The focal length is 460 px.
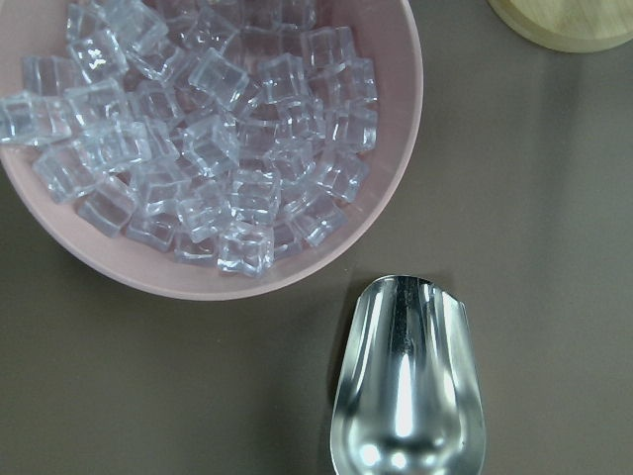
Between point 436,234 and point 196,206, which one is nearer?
point 196,206

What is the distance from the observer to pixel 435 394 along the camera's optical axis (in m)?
0.299

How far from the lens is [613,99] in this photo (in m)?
0.313

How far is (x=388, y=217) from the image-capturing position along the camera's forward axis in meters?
0.313

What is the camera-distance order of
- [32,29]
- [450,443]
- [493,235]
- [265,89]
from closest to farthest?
[32,29] < [265,89] < [450,443] < [493,235]

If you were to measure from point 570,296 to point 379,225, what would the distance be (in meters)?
0.145

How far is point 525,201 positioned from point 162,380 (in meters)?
0.280

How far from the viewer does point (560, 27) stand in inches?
11.66

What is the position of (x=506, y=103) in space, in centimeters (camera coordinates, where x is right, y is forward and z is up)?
(12.9, 31.1, 9.0)

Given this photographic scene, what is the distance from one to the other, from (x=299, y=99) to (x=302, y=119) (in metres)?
0.012

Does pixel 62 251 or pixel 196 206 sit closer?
pixel 196 206

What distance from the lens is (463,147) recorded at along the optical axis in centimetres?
31.2

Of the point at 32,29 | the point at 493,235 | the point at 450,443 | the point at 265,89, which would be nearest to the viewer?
the point at 32,29

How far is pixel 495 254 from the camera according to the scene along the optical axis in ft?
1.042

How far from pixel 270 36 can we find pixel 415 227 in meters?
0.153

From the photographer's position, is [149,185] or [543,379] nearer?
[149,185]

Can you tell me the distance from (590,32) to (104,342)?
0.385 meters

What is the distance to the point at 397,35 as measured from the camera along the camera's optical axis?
221mm

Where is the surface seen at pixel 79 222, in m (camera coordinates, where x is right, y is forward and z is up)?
(-0.120, 0.231, 0.007)

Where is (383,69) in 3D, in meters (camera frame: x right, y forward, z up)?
(0.035, 0.246, 0.089)

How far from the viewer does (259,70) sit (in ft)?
0.859

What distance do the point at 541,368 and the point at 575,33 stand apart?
228mm

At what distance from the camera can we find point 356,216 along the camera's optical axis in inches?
8.89
